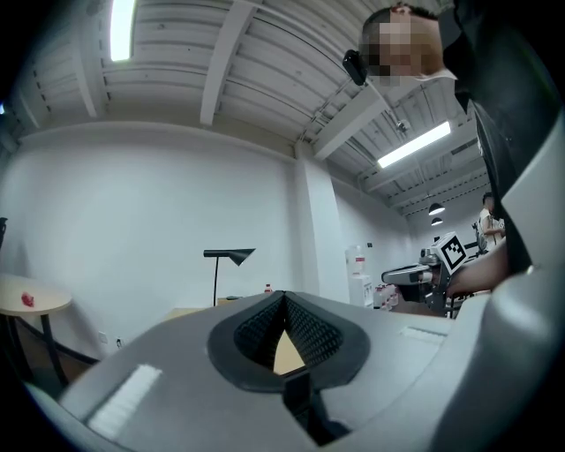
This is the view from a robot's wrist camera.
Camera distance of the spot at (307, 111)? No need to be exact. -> 1.5 meters
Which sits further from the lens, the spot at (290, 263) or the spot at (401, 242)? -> The spot at (401, 242)
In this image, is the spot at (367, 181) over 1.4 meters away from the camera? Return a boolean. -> True
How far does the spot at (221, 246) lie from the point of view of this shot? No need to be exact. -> 1.2 meters
